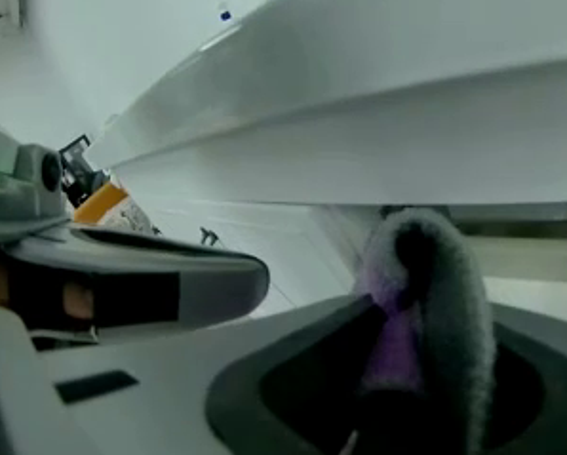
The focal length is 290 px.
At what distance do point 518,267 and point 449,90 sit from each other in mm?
186

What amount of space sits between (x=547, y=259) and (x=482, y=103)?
16.2cm

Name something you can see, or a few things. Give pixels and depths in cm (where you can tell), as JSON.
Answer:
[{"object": "sink", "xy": [562, 21], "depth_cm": 3.4}, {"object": "purple cloth", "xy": [448, 282]}]

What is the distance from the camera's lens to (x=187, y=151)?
31.4 centimetres

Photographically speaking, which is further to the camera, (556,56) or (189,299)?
(189,299)

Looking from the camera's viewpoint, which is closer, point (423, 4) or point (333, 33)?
point (423, 4)

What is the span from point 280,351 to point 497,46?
0.10m

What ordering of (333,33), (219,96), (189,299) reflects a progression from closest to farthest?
(333,33) < (189,299) < (219,96)

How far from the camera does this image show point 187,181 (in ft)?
1.28

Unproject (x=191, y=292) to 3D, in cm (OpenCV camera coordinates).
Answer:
(-3.7, 2.6, 12.6)

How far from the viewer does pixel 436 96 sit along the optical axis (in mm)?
105

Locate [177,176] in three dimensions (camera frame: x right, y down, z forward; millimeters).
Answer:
(-138, -61, 394)

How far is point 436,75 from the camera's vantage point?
6.9 centimetres

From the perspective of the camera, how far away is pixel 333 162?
0.19 m

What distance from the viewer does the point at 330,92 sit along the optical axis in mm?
101

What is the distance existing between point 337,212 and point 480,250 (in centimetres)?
13.2

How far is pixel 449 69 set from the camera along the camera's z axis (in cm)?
6.5

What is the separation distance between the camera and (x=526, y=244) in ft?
0.57
